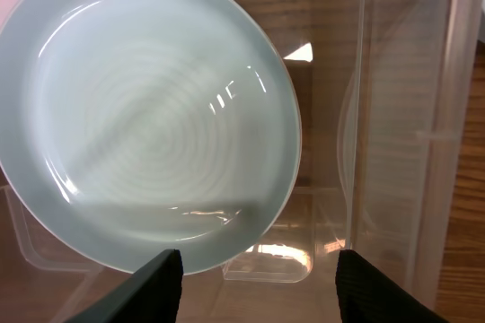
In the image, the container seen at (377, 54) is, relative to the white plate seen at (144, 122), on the right.
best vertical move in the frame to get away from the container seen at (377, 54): down
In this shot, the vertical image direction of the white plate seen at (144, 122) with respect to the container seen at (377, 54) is down.
